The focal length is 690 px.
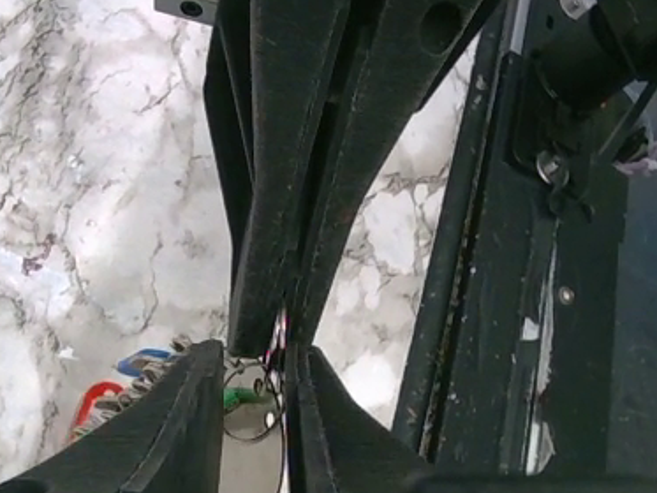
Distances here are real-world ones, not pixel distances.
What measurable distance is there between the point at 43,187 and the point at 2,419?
115 millimetres

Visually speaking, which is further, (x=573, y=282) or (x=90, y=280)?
(x=573, y=282)

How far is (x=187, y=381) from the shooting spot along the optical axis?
11.6 cm

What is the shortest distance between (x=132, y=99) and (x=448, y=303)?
0.225 m

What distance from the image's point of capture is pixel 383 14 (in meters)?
0.124

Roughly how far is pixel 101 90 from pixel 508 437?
1.017ft

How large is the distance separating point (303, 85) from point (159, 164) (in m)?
0.259

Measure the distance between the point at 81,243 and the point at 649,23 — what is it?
0.375 m

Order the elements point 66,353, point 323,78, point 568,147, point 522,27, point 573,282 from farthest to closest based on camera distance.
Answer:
point 522,27 > point 568,147 > point 573,282 > point 66,353 > point 323,78

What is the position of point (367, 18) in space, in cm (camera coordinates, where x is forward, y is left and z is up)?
(12.6, -0.7, 4.1)

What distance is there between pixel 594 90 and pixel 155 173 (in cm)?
33.8

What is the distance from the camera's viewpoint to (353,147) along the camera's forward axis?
13.6cm

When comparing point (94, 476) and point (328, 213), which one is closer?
point (94, 476)

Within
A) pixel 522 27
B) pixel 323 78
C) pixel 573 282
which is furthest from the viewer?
pixel 522 27

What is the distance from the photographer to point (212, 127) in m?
0.178

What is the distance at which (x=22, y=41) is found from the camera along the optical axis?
0.361 metres

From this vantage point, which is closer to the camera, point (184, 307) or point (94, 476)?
point (94, 476)

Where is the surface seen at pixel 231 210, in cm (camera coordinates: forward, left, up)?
(17.3, 2.5, 0.9)

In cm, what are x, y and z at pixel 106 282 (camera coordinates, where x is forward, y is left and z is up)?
(33.5, 11.0, -1.8)

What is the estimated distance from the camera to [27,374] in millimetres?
302

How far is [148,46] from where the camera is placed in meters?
0.399

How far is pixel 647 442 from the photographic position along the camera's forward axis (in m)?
0.469

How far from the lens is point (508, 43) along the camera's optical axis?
566 millimetres
